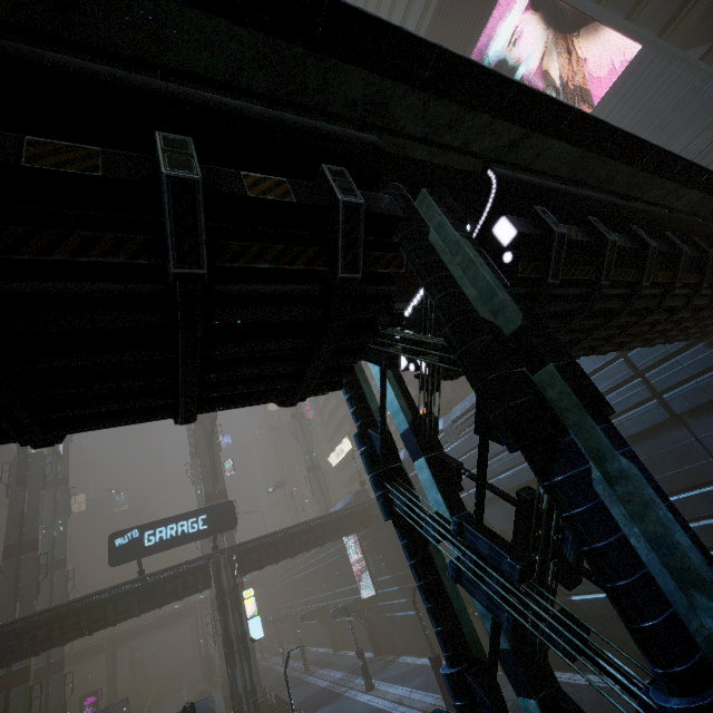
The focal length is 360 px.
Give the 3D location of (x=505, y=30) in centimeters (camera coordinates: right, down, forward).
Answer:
(1931, -4230, 4628)

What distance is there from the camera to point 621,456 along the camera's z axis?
10.4ft

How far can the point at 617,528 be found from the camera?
2.69 metres

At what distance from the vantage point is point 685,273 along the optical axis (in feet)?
23.0

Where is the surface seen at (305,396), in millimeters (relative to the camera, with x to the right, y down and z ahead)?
(-652, 508, 4582)

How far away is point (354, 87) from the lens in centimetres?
369

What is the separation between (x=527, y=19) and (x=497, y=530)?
57847 mm

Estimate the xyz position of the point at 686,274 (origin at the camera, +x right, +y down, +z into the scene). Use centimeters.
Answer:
(651, -161, 703)

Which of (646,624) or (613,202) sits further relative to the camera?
(613,202)

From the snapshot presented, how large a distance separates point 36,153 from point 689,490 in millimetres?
18849

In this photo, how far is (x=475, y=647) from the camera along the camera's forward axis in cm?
423

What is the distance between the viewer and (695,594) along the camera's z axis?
2.77 meters

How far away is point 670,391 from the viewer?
1311 cm

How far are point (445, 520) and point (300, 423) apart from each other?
182 ft

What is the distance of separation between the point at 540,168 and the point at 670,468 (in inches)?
540

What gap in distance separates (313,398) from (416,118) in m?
70.2

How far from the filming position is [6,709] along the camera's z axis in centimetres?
2505

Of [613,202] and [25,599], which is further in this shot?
[25,599]

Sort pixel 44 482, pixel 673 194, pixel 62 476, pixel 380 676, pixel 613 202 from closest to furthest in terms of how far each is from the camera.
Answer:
pixel 613 202
pixel 673 194
pixel 380 676
pixel 44 482
pixel 62 476

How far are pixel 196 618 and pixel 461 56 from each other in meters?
86.3

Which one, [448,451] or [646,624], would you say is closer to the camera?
[646,624]

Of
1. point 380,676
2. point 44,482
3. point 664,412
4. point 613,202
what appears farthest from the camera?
point 44,482

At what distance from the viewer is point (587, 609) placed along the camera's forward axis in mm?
16234
